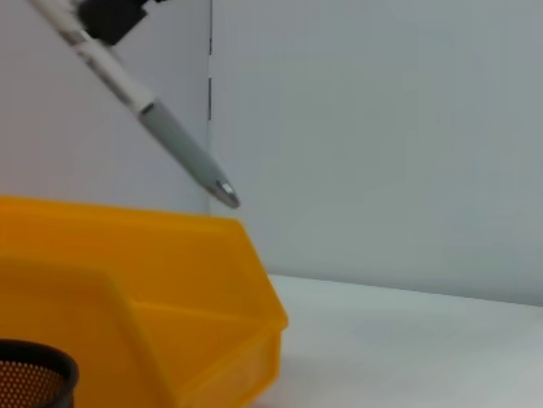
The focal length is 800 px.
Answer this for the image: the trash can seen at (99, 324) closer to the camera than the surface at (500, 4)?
yep

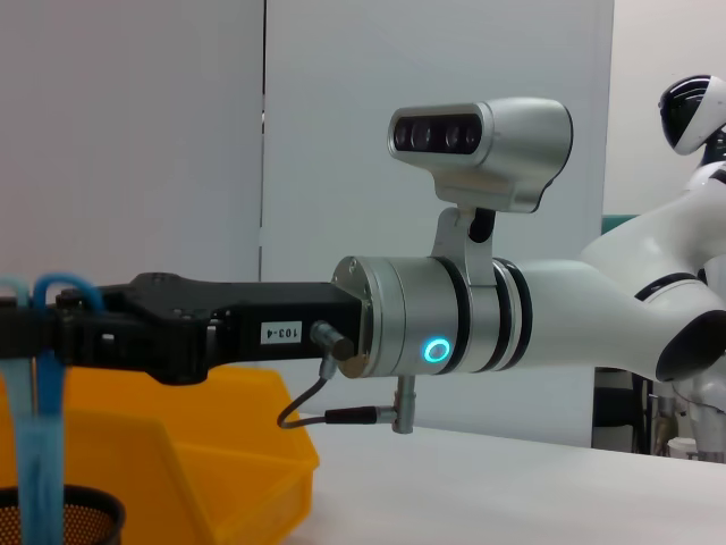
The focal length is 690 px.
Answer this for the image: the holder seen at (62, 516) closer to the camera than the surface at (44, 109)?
yep

